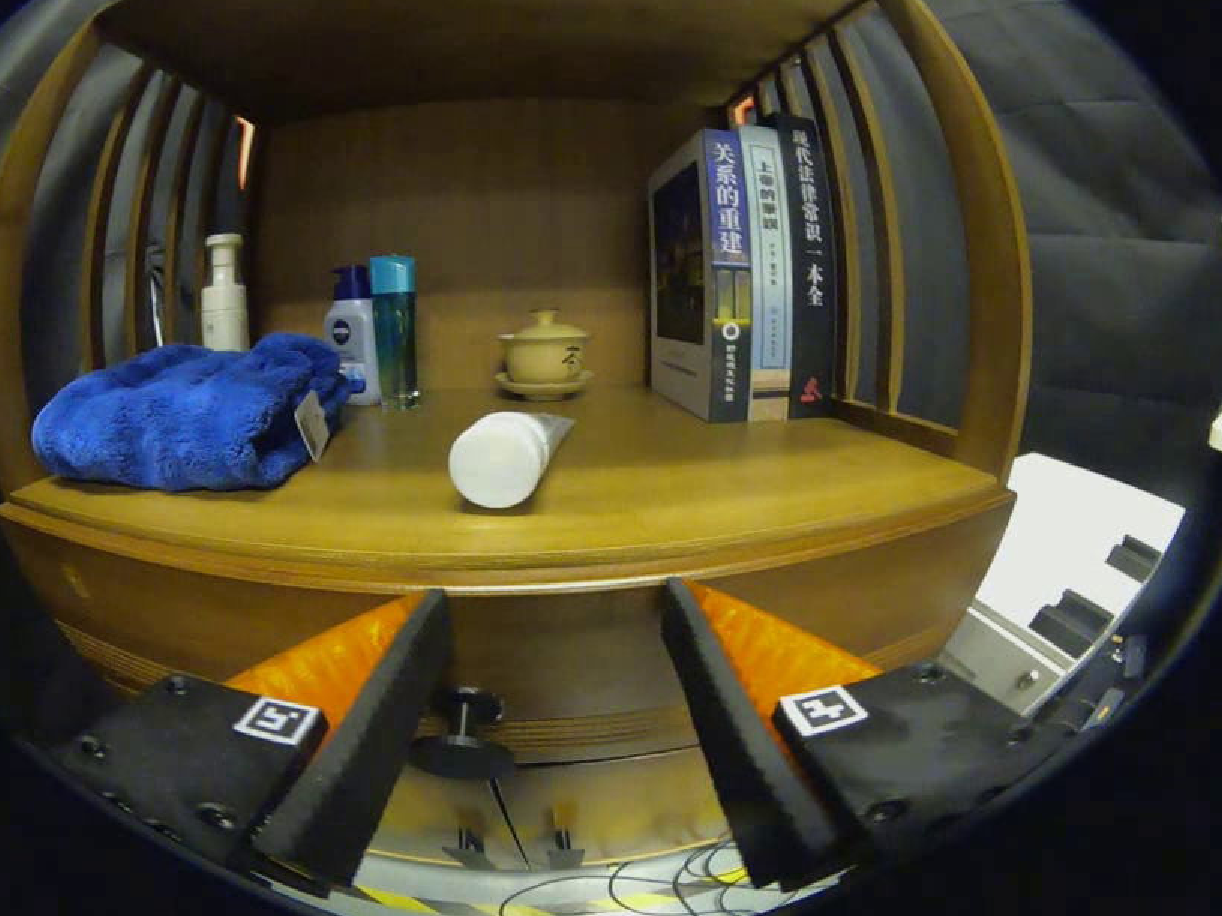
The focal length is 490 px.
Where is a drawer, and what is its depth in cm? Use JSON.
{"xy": [539, 681], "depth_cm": 15.0}
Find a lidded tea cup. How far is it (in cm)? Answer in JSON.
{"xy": [548, 356], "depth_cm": 42.8}
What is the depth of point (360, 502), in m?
0.20
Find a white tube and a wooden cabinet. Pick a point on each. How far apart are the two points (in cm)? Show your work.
White tube: pixel (504, 456), depth ≈ 18.9 cm
Wooden cabinet: pixel (510, 592), depth ≈ 14.6 cm
Offset across the image ≈ 4.6 cm
Depth offset = 18.9 - 14.6 = 4.3 cm
Straight-line distance = sqrt(offset across the image^2 + depth offset^2) = sqrt(4.6^2 + 4.3^2) = 6.3 cm
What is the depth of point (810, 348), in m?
0.33
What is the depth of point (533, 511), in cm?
19.4
